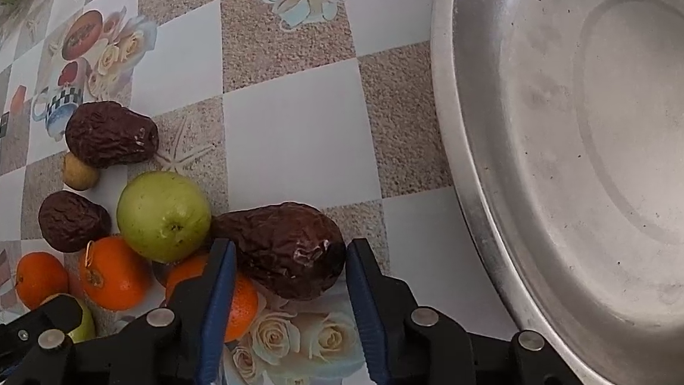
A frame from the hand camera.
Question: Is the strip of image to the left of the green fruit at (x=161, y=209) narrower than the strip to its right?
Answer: Yes.

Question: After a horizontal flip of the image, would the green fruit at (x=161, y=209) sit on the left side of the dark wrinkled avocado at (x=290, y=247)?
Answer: No.

